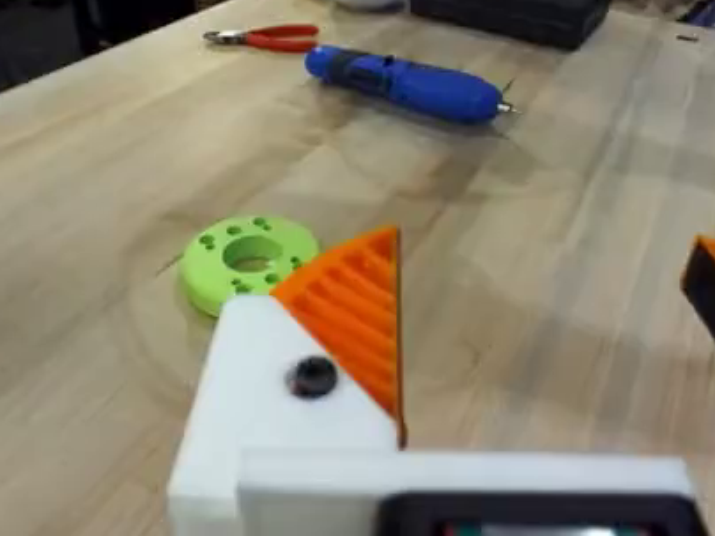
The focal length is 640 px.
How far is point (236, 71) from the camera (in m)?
0.69
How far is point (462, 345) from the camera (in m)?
0.38
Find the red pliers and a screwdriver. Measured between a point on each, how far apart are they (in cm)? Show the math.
Red pliers: pixel (264, 36), depth ≈ 75.8 cm
Screwdriver: pixel (400, 82), depth ≈ 60.9 cm
Difference in the image plane ≈ 18.0 cm
Depth difference = 75.8 - 60.9 = 14.9 cm
Total distance = √(difference in the image plane² + depth difference²) = √(18.0² + 14.9²) = 23.4 cm
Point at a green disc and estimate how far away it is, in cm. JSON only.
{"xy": [250, 259], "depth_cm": 43.2}
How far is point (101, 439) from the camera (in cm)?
32.2
